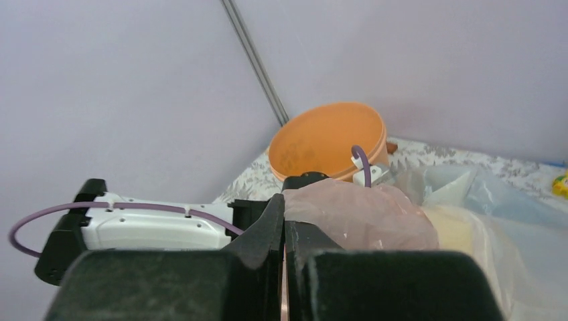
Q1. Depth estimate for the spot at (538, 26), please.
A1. Approximately 47.7 cm

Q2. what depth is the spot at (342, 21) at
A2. Approximately 69.4 cm

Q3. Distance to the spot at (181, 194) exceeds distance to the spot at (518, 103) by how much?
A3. Approximately 34.6 cm

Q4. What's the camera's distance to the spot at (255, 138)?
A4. Approximately 108.6 cm

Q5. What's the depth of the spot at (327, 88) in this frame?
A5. Approximately 89.4 cm

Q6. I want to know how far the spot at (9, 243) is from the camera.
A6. Approximately 65.3 cm

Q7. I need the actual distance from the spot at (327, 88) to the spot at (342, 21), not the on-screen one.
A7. Approximately 22.9 cm

